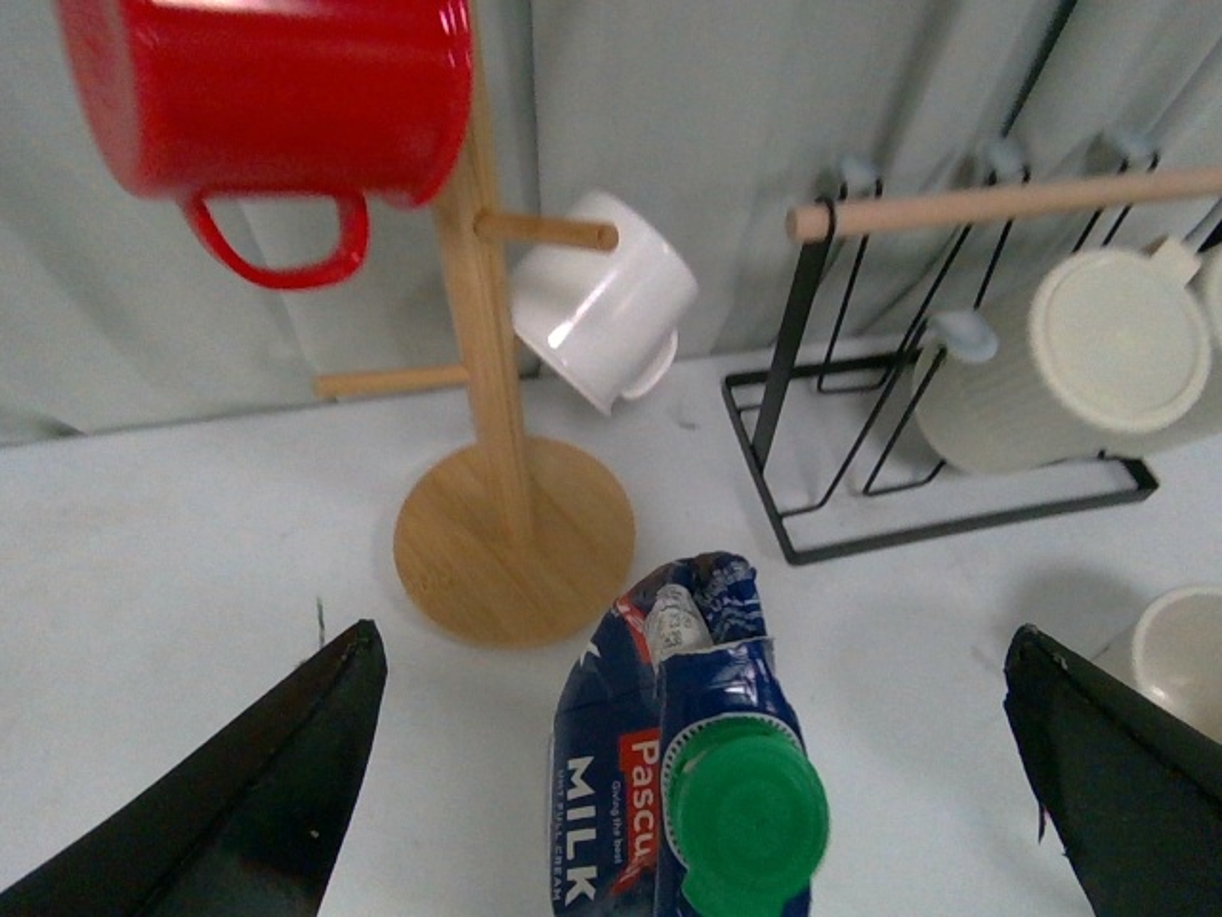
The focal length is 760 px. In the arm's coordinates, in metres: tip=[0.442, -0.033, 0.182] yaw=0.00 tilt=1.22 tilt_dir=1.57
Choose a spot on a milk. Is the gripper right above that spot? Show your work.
Milk: pixel (669, 767)
Spot straight below the gripper: (627, 856)
Error right in the image ≈ 0.005 m
Error up in the image ≈ 0.002 m
Image right, in the arm's axes = (cos(yaw), sin(yaw)) = (cos(0.00), sin(0.00)) = (1.000, 0.000)
Image up, in the arm's axes = (-sin(yaw), cos(yaw)) = (0.000, 1.000)
Move = error right · image right + error up · image up = 0.005 · (1.000, 0.000) + 0.002 · (0.000, 1.000) = (0.005, 0.002) m
Target = tip + move = (0.442, -0.033) + (0.005, 0.002) = (0.447, -0.031) m
Distance to move = √(0.005² + 0.002²) = 0.005 m
Lined up (within 0.02 m)? 0.005 < 0.02, so yes
